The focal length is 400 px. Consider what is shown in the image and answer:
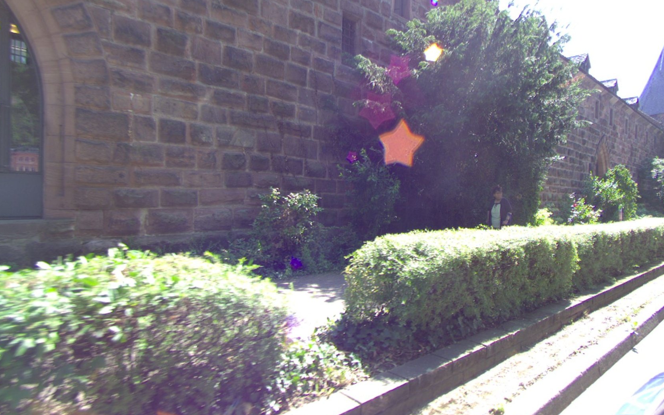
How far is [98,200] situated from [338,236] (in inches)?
201

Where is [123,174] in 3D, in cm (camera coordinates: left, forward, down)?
(368, 688, -57)

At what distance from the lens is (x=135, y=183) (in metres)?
7.02

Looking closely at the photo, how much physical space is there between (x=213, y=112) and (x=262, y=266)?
329 centimetres

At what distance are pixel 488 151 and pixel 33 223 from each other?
10312mm

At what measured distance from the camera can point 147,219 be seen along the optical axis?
23.8 ft

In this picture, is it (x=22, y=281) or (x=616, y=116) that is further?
(x=616, y=116)

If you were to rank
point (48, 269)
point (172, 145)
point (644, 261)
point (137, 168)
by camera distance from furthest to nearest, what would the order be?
point (644, 261) > point (172, 145) > point (137, 168) > point (48, 269)

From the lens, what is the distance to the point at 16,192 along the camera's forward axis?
6.35 metres

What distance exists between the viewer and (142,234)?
23.5 ft

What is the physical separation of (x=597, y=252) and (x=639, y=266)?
2385 millimetres

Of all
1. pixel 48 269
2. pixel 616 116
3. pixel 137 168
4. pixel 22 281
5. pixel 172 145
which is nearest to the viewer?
pixel 22 281

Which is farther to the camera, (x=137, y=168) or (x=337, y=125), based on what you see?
(x=337, y=125)

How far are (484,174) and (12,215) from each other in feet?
34.8

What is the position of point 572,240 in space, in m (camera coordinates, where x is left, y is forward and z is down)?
(-2.99, 4.99, 0.39)

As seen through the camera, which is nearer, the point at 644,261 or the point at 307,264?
the point at 307,264

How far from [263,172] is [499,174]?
706 centimetres

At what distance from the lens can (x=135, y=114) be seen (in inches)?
277

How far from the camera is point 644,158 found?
35637 mm

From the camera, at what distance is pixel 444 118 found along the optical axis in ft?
28.5

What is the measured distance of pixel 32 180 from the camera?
6.49 metres

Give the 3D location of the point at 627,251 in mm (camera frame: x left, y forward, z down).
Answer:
(-5289, 7221, 759)

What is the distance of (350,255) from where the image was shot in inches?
336
